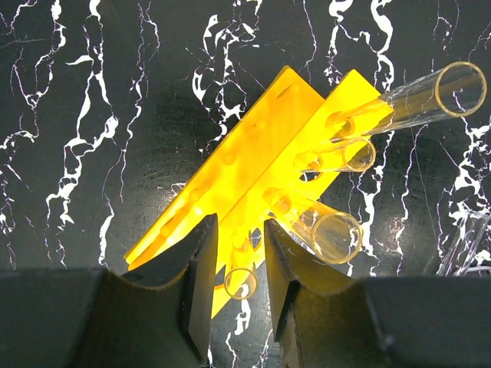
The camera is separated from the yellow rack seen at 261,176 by 19.5 cm.
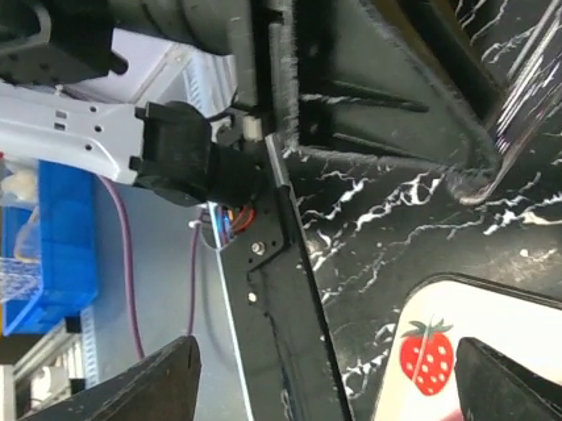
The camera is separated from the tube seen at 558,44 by 15.9 cm.
